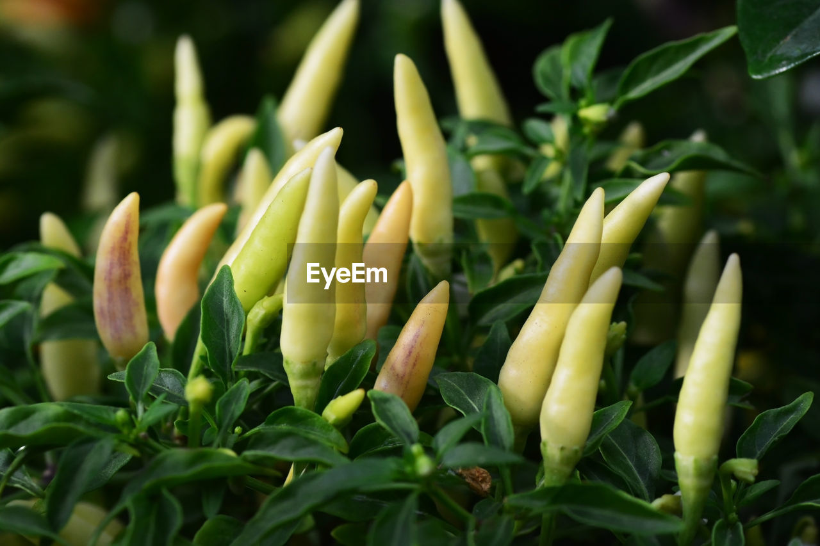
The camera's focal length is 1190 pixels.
Relative to the camera, the chili pepper at 707,397 sits at a depth of 222 mm.
Measured end to end, the chili pepper at 707,397 is approximately 55 mm.
In this image, the depth of the green leaf at 598,508 is roughly 211 mm.
